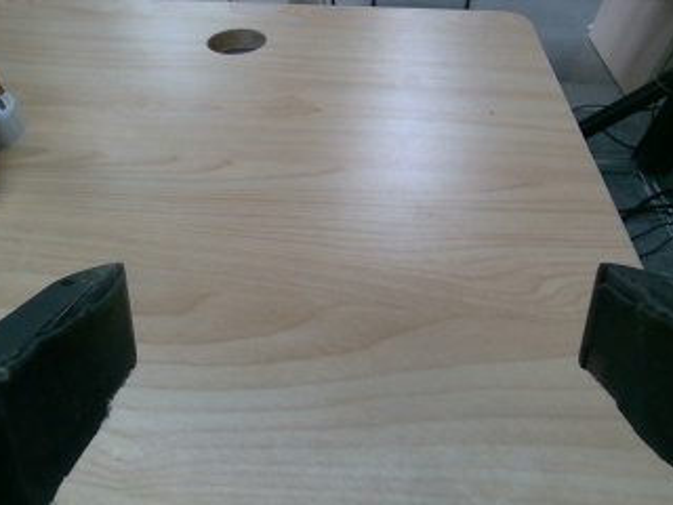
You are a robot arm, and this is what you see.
How far from the camera would you say the point at <669, 38> is?
Answer: In this image, the depth of the point at <669, 38> is roughly 139.4 centimetres.
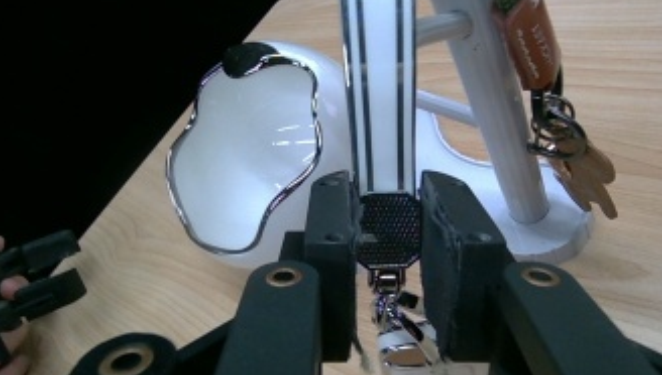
How far from the camera would you say the limp striped lanyard seen at <378, 65> is?
Answer: In this image, the depth of the limp striped lanyard seen at <378, 65> is roughly 8.7 centimetres.
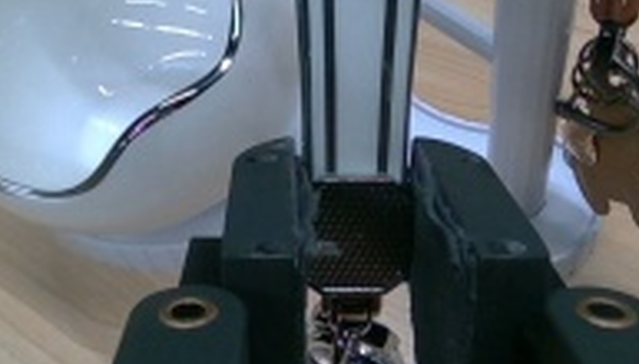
How far from the camera would you say the white bowl seen at <94, 47> is?
Answer: In this image, the depth of the white bowl seen at <94, 47> is roughly 29.0 centimetres.
